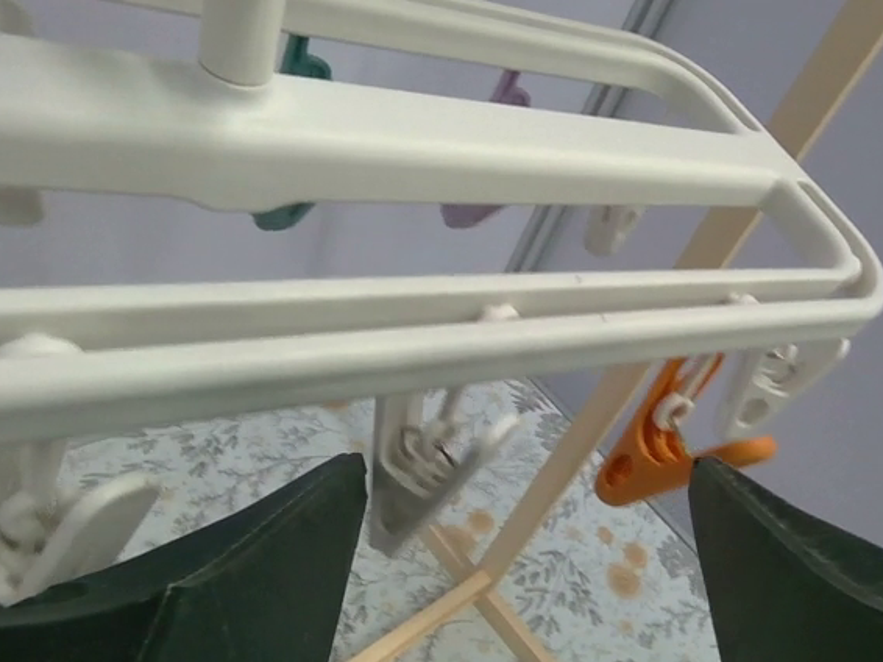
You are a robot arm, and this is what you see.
Lining my fingers up with the white clip near (31, 534) takes a sideways move of 77 millimeters left.
The white clip near (31, 534) is at a depth of 104 millimeters.
